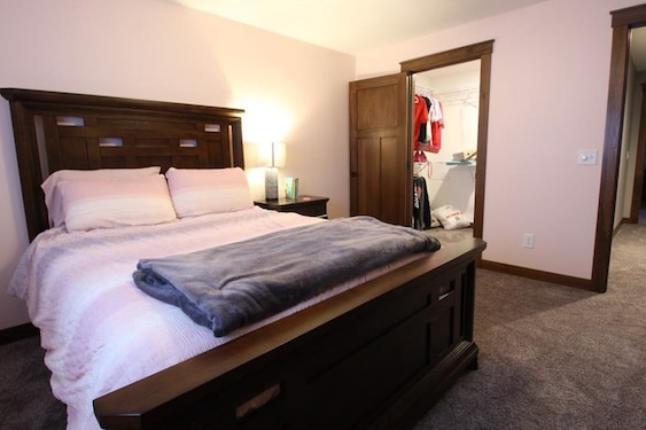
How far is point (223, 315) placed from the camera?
2.78 feet

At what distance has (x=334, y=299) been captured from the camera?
1.12 m

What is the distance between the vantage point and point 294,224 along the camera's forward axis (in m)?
2.18

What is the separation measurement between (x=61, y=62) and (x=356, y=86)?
2840 millimetres

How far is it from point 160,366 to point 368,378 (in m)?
0.74

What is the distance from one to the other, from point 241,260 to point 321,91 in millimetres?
3107

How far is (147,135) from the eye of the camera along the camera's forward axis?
2608 mm

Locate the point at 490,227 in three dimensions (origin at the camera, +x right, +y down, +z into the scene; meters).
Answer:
(1.59, 0.12, 3.29)

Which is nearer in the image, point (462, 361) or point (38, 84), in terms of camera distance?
point (462, 361)

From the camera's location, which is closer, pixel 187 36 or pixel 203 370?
pixel 203 370

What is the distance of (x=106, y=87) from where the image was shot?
2434 millimetres

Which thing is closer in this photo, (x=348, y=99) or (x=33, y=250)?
(x=33, y=250)

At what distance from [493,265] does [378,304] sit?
2586 mm

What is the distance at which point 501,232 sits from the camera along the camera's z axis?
3228 mm

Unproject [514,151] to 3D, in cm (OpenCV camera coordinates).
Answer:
(171, -56, 308)

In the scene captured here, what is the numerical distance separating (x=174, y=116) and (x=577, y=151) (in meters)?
3.23

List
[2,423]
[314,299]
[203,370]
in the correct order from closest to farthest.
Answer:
[203,370], [314,299], [2,423]

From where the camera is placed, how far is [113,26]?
7.97 feet

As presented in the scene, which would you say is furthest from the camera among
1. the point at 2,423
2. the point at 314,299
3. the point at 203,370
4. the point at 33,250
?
the point at 33,250

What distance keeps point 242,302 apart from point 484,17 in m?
3.42

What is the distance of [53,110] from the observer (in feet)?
7.20

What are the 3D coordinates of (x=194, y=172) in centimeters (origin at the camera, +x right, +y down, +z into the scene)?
(-97, -32, 261)

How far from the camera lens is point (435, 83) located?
17.6 feet
